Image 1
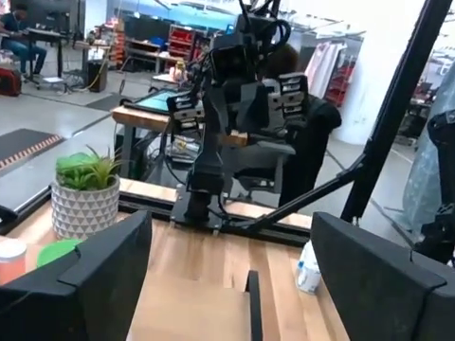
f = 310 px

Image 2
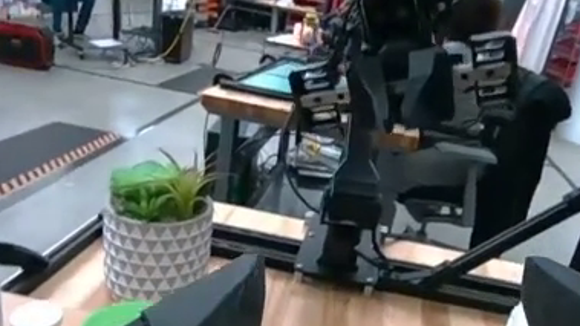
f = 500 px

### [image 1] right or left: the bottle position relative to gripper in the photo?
Left

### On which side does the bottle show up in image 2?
Left

